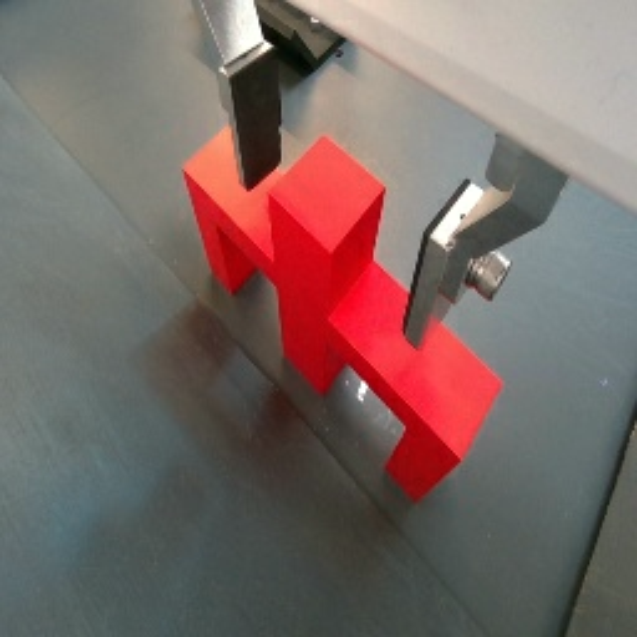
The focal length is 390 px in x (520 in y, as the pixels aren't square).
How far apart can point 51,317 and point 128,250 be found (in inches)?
2.82

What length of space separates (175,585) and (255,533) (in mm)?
35

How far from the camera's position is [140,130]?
29.3 centimetres

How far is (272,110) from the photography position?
16.4 cm

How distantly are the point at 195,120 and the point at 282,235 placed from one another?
19.4cm

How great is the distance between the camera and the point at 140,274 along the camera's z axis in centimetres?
21.3

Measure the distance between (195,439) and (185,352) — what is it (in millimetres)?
44

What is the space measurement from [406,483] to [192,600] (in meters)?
0.112

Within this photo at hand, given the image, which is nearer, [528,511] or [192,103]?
[528,511]

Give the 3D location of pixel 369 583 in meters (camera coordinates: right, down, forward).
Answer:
(0.023, 0.080, 0.156)

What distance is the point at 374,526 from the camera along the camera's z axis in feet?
0.562

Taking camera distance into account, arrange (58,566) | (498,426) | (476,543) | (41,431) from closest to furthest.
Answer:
1. (58,566)
2. (41,431)
3. (476,543)
4. (498,426)

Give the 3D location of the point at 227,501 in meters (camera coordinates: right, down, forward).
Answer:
(-0.031, 0.051, 0.145)

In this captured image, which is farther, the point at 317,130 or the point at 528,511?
the point at 317,130

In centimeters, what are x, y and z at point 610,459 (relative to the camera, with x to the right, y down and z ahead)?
(15.9, 5.6, 20.4)

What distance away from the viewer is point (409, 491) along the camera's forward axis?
0.192 metres

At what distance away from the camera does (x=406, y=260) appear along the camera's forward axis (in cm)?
25.0

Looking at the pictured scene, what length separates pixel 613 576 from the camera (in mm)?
170

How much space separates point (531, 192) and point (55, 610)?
0.134 m

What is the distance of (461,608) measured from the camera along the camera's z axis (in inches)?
6.45

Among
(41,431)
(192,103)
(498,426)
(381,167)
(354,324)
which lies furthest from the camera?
(192,103)

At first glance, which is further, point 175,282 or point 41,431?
point 175,282

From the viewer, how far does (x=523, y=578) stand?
0.183 meters
